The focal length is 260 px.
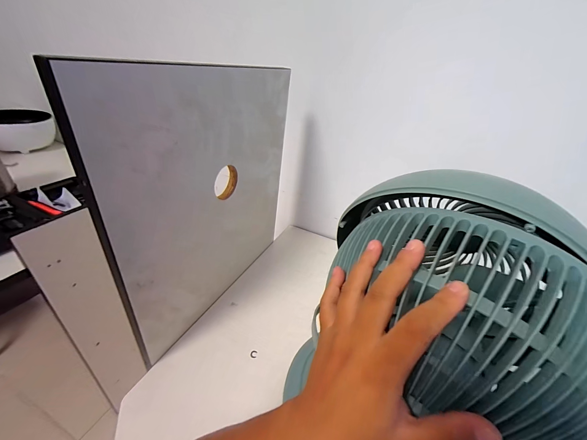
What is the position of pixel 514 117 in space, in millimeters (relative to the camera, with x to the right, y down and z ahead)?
(717, -332, 834)

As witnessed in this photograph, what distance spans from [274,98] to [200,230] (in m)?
0.278

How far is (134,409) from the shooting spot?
36.5 centimetres

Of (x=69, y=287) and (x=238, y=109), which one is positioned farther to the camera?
(x=69, y=287)

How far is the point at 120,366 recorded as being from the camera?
0.907 m

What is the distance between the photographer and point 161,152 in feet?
0.976

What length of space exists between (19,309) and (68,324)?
3.454 feet

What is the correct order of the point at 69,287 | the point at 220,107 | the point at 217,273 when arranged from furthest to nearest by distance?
the point at 69,287 > the point at 217,273 > the point at 220,107

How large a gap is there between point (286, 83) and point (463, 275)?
1.483 ft

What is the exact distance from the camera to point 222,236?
482 mm

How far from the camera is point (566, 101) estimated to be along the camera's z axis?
0.760 metres

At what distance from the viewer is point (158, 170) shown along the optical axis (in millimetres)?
304

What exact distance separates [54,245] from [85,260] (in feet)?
0.372

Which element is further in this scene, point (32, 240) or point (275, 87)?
point (32, 240)

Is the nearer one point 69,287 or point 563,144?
point 69,287

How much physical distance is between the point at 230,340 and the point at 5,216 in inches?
27.64

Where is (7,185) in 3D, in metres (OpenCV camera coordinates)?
(-0.800, -0.098, 0.718)

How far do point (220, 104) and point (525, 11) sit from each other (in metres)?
0.873

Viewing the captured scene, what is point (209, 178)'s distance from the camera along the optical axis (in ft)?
1.295

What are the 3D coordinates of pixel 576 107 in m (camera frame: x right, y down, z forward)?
(0.832, -0.330, 0.755)

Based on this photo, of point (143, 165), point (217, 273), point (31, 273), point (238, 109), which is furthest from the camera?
point (31, 273)

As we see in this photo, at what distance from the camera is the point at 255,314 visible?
52.2 centimetres

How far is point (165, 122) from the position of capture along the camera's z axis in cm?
29.0
